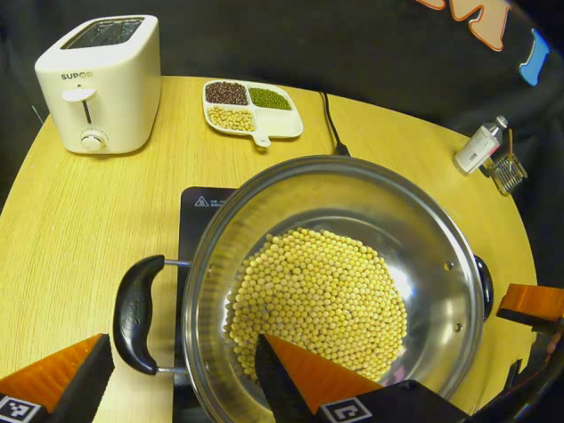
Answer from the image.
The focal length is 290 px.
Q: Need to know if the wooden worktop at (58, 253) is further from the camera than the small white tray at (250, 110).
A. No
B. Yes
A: A
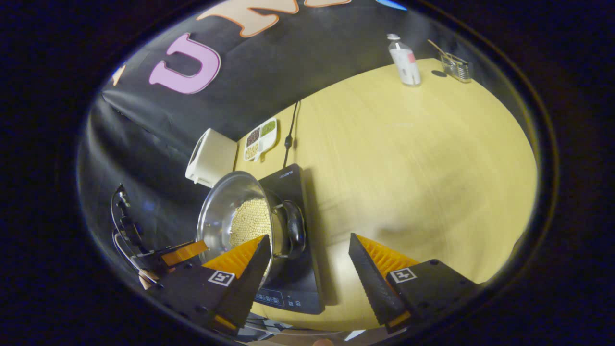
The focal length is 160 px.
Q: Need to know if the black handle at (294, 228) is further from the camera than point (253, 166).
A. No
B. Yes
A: A
